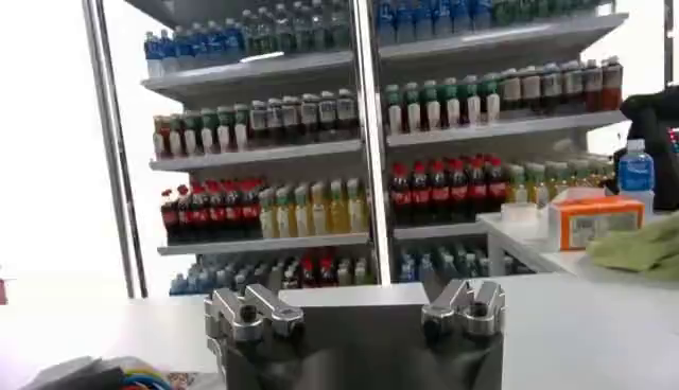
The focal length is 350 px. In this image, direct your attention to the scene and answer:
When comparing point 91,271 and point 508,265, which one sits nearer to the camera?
point 508,265

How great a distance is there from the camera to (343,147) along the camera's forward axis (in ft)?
4.465

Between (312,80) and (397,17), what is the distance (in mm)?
420

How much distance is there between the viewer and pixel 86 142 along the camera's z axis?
2183 millimetres

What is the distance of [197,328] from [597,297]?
58.5 cm

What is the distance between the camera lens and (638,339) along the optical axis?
0.389 m

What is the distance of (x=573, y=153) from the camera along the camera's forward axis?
1539 mm

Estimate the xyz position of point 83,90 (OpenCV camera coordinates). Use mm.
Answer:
(-1604, -686, 2143)

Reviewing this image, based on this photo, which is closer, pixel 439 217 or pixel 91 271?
pixel 439 217

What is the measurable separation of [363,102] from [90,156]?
1938mm

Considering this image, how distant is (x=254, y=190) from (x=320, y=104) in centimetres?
44.2

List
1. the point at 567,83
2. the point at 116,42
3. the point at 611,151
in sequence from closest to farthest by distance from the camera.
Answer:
the point at 567,83
the point at 611,151
the point at 116,42

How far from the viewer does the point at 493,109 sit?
1.304 metres

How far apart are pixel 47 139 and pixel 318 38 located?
1.991 m

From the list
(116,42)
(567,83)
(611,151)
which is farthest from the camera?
(116,42)

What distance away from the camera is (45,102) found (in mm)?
2188

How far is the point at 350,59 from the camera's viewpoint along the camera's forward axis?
137.1 centimetres

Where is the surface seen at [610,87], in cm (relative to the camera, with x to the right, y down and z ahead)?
(95.7, -41.0, 124.5)

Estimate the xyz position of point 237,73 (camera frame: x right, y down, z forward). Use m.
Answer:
(-0.425, -0.512, 1.398)

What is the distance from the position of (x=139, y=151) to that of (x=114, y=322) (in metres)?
1.833

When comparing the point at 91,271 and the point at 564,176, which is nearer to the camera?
the point at 564,176

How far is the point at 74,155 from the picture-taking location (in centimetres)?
220.6

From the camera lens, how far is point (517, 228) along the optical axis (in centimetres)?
94.0
